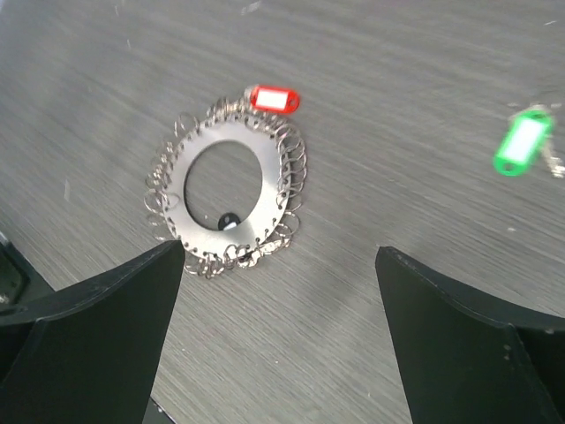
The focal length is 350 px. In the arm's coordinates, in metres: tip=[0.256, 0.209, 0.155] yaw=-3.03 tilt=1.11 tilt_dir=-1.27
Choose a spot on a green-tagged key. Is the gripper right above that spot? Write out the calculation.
Green-tagged key: at (531, 130)
Spot straight below the gripper: (343, 266)
Gap right in the image ≈ 0.135 m
Gap up in the image ≈ 0.091 m
Image right, in the arm's axes = (cos(yaw), sin(yaw)) = (cos(-3.03), sin(-3.03)) = (-0.994, -0.111)
Image up, in the arm's axes = (-sin(yaw), cos(yaw)) = (0.111, -0.994)
Move = gap right × image right + gap up × image up = 0.135 × (-0.994, -0.111) + 0.091 × (0.111, -0.994) = (-0.124, -0.105) m
Goal = tip + move = (0.256, 0.209) + (-0.124, -0.105) = (0.132, 0.104) m
Distance to move = √((-0.124)² + (-0.105)²) = 0.162 m
Lined up (within 0.02 m)? 0.162 ≥ 0.02, so no
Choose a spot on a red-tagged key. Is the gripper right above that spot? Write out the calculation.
Red-tagged key: at (269, 99)
Spot straight below the gripper: (343, 266)
Gap right in the image ≈ -0.061 m
Gap up in the image ≈ 0.152 m
Image right, in the arm's axes = (cos(yaw), sin(yaw)) = (cos(-3.03), sin(-3.03)) = (-0.994, -0.111)
Image up, in the arm's axes = (-sin(yaw), cos(yaw)) = (0.111, -0.994)
Move = gap right × image right + gap up × image up = -0.061 × (-0.994, -0.111) + 0.152 × (0.111, -0.994) = (0.078, -0.144) m
Goal = tip + move = (0.256, 0.209) + (0.078, -0.144) = (0.334, 0.065) m
Distance to move = √(0.078² + (-0.144)²) = 0.164 m
Lined up (within 0.02 m)? 0.164 ≥ 0.02, so no
